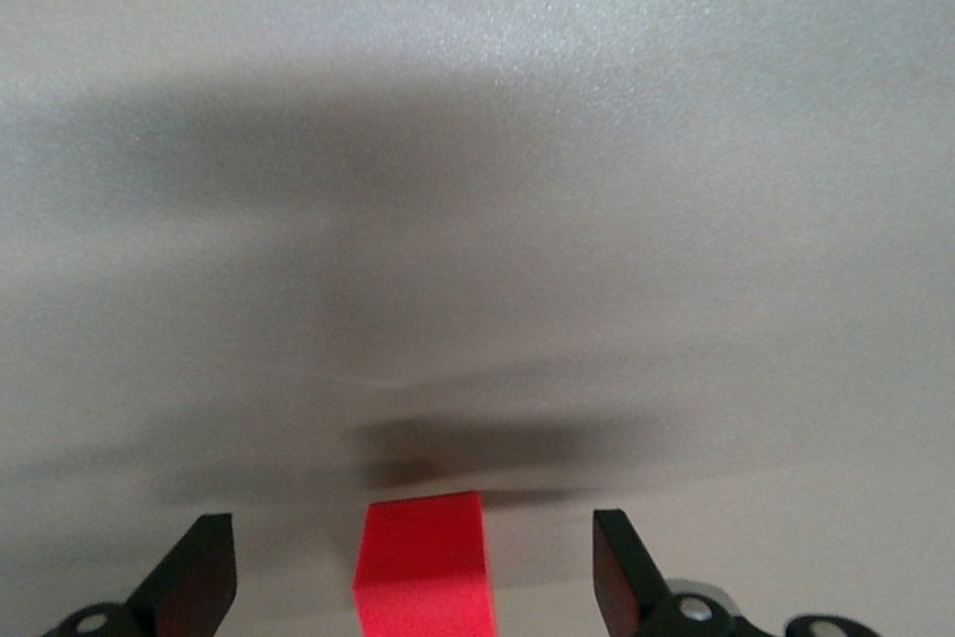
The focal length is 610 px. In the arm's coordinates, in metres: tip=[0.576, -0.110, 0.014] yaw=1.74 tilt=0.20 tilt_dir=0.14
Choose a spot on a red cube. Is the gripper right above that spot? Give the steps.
Red cube: at (421, 588)
Where the gripper would land: (417, 478)
Error right in the picture: about 0.002 m
Error up in the picture: about -0.012 m
Picture right, in the arm's axes = (cos(yaw), sin(yaw)) = (cos(1.74), sin(1.74)) = (-0.168, 0.986)
Picture up, in the arm's axes = (-sin(yaw), cos(yaw)) = (-0.986, -0.168)
Move = error right * picture right + error up * picture up = 0.002 * (-0.168, 0.986) + (-0.012) * (-0.986, -0.168) = (0.011, 0.004) m
Goal = tip + move = (0.576, -0.110) + (0.011, 0.004) = (0.587, -0.106) m
Length of the move = sqrt(0.011^2 + 0.004^2) = 0.012 m
Lined up (within 0.02 m)? 0.012 < 0.02, so yes
